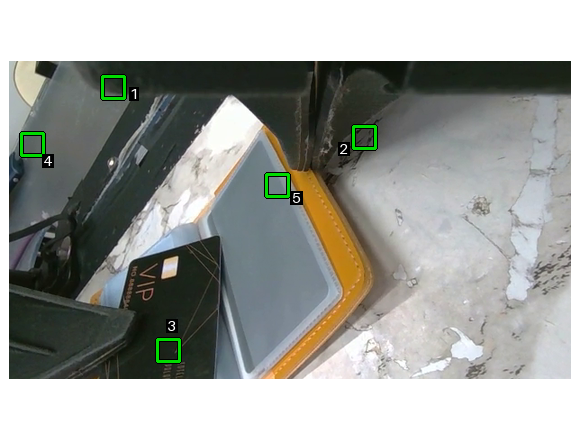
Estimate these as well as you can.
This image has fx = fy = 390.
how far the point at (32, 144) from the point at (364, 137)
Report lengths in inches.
27.0 in

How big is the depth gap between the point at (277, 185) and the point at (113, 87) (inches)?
5.0 in

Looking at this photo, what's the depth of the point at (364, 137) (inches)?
5.7 in

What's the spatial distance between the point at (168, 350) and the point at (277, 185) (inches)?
3.3 in

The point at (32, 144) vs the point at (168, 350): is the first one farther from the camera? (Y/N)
Y

